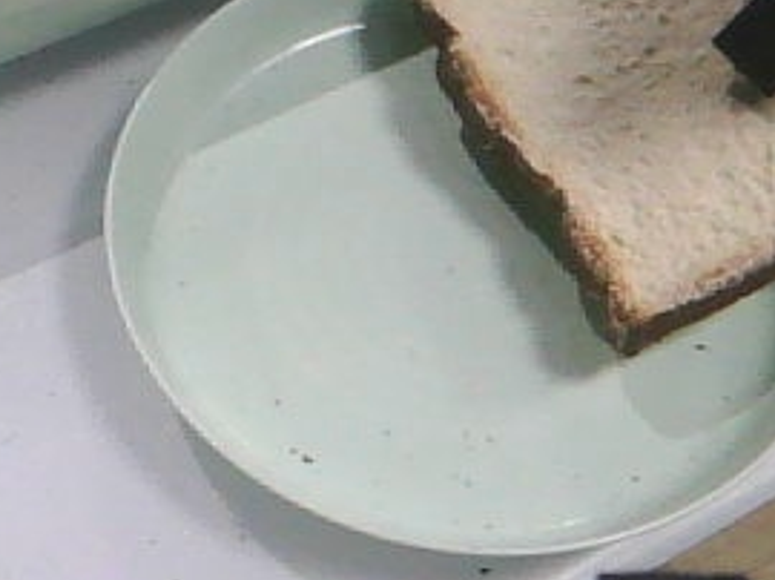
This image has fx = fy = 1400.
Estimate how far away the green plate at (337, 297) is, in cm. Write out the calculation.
Actual size ≈ 17.5 cm
Edges: (150, 83), (715, 488)
Apparent size = √((715 - 150)² + (488 - 83)²) = 695 px
Distance from the camera = focal length · actual size / apparent size = 1400 · 17.5 / 695 = 35.3 cm
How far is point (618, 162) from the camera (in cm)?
35.1
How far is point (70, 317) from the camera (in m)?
0.363
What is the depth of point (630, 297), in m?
0.331
